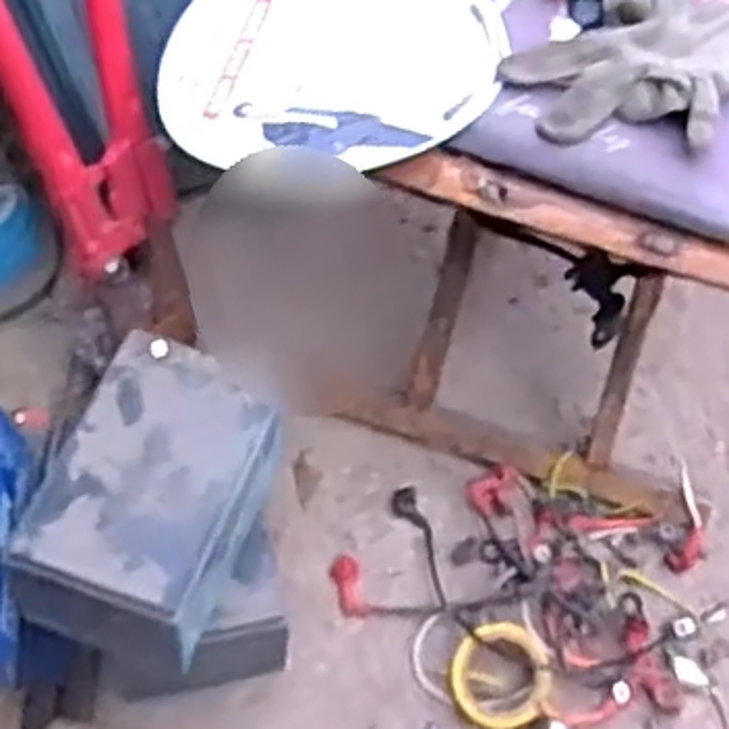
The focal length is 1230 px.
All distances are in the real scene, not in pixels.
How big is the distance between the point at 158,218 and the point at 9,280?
0.569ft

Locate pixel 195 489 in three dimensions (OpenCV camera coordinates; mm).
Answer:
(-91, 66, 696)

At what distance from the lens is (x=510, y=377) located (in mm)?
967

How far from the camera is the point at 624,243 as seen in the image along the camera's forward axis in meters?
0.68

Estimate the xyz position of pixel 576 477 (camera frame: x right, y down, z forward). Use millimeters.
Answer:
(155, 81, 897)

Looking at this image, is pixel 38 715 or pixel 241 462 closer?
pixel 241 462

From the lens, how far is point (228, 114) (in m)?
0.70

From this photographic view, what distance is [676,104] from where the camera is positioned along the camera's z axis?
2.241 ft

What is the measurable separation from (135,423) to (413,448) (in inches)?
10.63

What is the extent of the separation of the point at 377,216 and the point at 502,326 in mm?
142

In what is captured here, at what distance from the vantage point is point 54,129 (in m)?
0.75

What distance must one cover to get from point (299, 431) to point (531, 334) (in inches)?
8.09

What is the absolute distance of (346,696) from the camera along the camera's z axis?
82.9 centimetres

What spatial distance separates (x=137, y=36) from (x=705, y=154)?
1.392ft

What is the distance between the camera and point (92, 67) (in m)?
0.82

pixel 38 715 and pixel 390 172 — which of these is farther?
pixel 38 715

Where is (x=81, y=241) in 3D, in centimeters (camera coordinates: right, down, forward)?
(-18.3, -8.2, 81.5)

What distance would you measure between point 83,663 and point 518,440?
1.085 ft

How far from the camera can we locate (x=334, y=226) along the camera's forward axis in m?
1.03

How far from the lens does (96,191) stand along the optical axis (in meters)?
0.82
